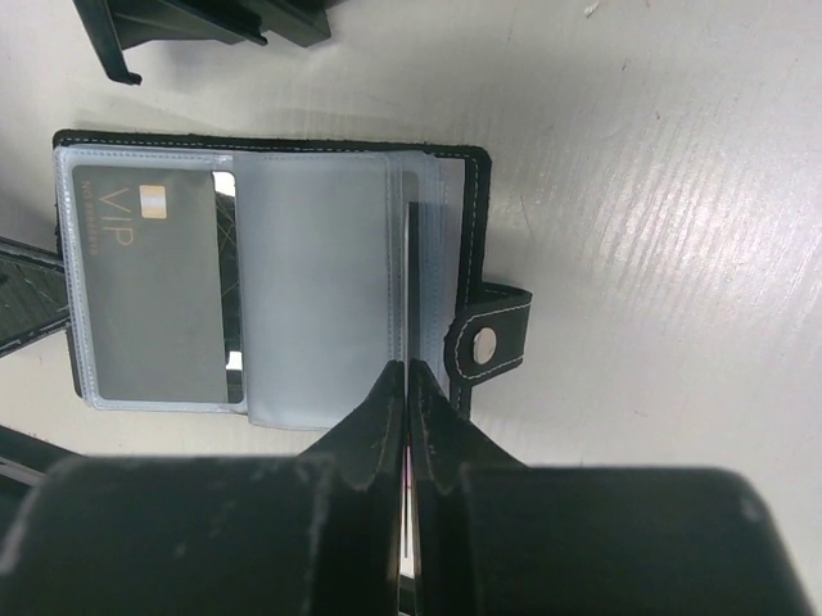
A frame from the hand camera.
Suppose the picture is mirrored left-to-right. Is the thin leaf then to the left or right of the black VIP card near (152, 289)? left
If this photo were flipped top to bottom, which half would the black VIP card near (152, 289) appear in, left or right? left
